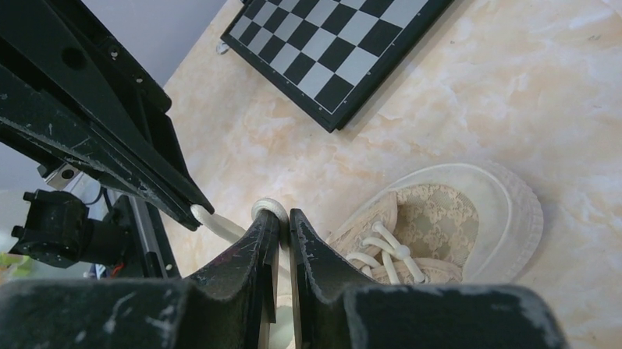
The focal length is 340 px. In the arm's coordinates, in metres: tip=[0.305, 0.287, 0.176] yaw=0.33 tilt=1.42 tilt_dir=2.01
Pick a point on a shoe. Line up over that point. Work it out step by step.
Shoe: pixel (446, 229)
Going straight down, the gripper lands at: (405, 277)
Error right in the picture ≈ 0.044 m
Error up in the picture ≈ 0.019 m
Picture right, in the arm's axes = (cos(yaw), sin(yaw)) = (cos(0.33), sin(0.33)) = (0.946, 0.324)
Picture up, in the arm's axes = (-sin(yaw), cos(yaw)) = (-0.324, 0.946)
Move = error right · picture right + error up · picture up = 0.044 · (0.946, 0.324) + 0.019 · (-0.324, 0.946) = (0.035, 0.032) m
Goal = tip + move = (0.305, 0.287) + (0.035, 0.032) = (0.340, 0.319) m
Distance to move = √(0.035² + 0.032²) = 0.047 m
Lined up to begin with (within 0.02 m)? 0.047 ≥ 0.02, so no
